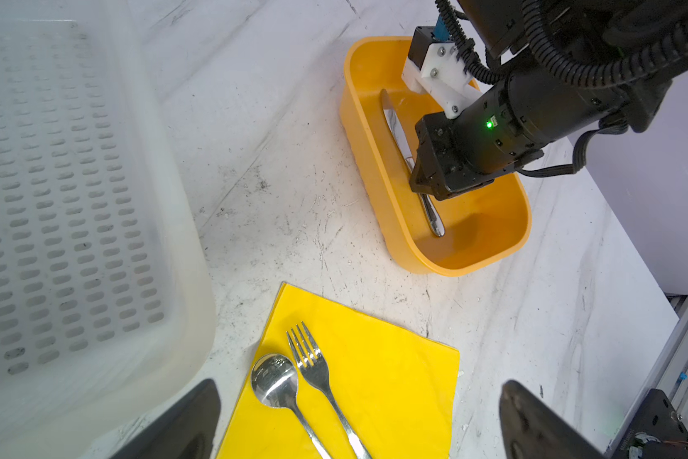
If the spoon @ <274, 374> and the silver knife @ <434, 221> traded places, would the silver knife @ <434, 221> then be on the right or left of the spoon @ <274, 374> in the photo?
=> left
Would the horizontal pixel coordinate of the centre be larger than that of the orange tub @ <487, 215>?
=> no
